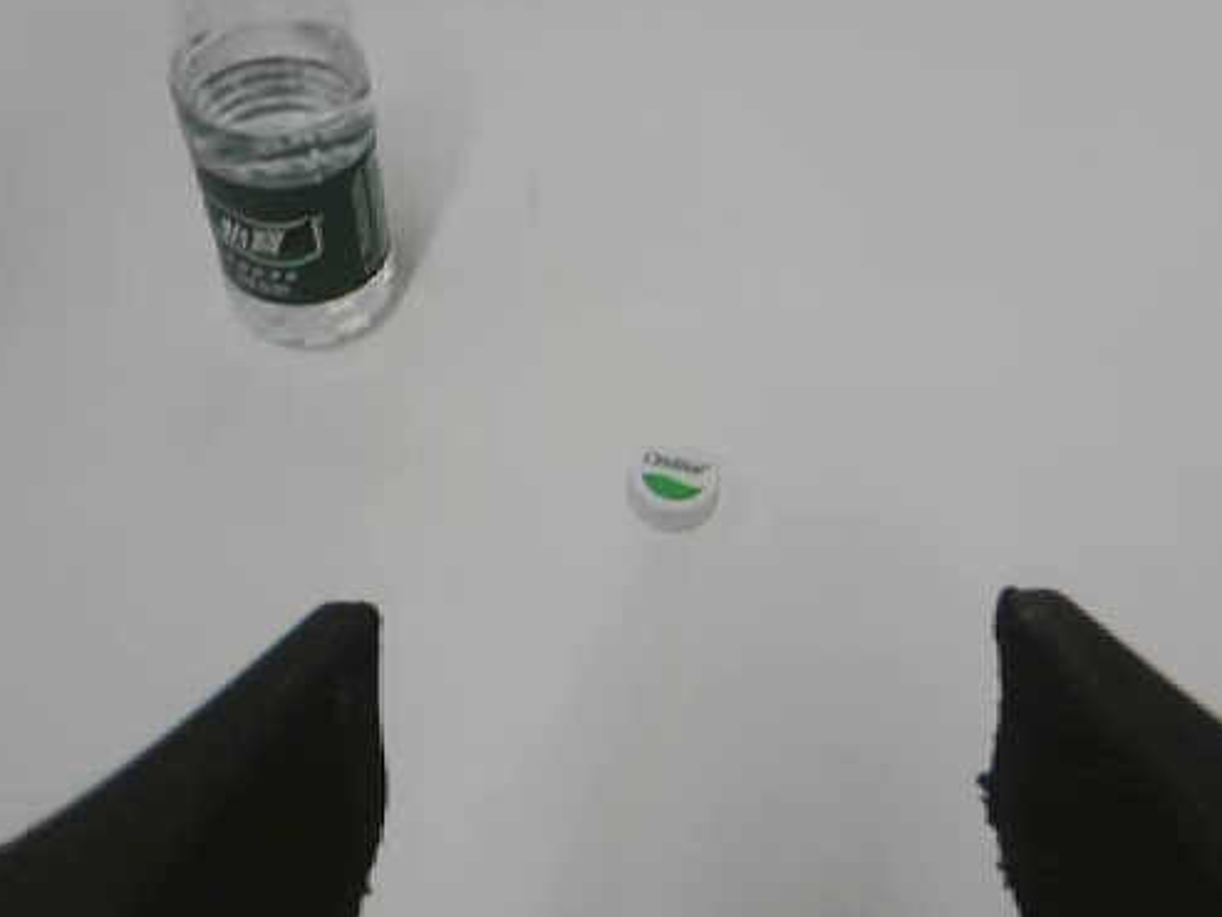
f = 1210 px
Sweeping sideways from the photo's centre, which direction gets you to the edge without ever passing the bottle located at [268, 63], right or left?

right

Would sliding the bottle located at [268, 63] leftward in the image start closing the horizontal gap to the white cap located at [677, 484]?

no

